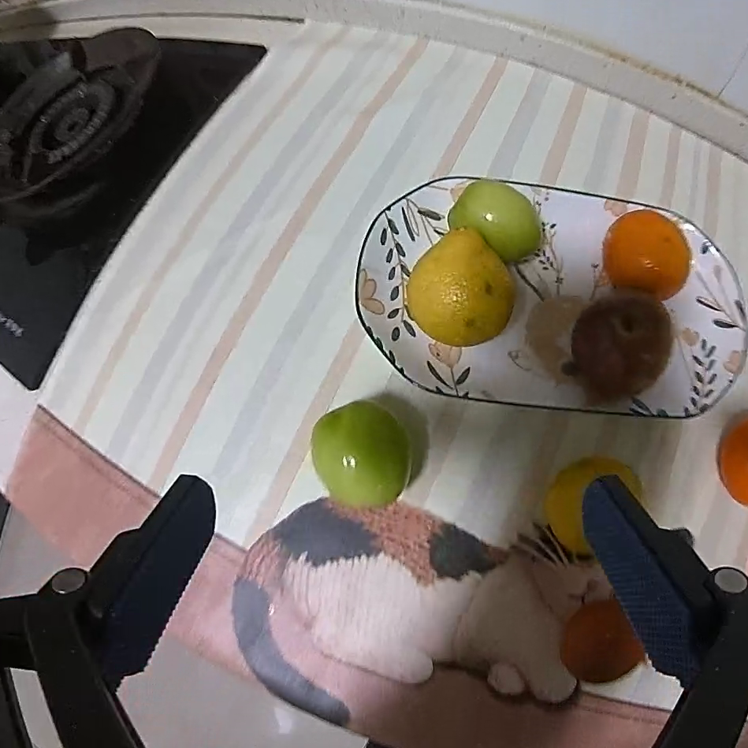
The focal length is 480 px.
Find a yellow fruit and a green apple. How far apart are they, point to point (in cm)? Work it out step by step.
Yellow fruit: pixel (460, 292), depth ≈ 25.2 cm
Green apple: pixel (359, 448), depth ≈ 24.3 cm
Offset in the image plane ≈ 9.6 cm
Depth offset = 25.2 − 24.3 = 0.9 cm
Total distance = √(offset in the image plane² + depth offset²) = √(9.6² + 0.9²) = 9.6 cm
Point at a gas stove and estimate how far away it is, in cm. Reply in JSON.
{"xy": [35, 156], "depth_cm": 37.0}
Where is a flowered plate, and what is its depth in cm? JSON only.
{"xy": [517, 366], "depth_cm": 29.4}
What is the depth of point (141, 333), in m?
0.325
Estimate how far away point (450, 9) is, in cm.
37.2
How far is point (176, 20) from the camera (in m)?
0.461
